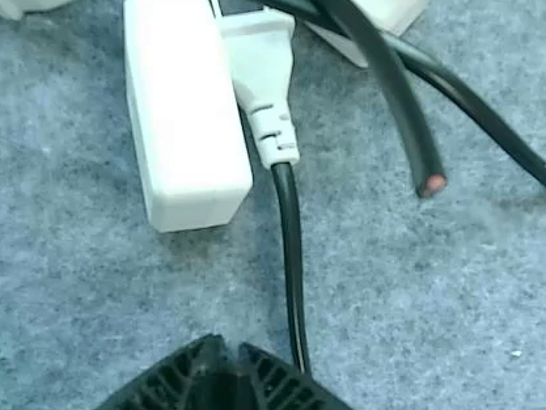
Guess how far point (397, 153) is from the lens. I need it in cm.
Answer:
16.2 cm
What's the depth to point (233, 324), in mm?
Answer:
143 mm
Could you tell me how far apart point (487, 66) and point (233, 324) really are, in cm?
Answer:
10.2 cm
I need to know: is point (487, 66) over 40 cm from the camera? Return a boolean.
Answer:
false
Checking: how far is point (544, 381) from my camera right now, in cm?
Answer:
15.3 cm
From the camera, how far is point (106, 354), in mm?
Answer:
139 mm
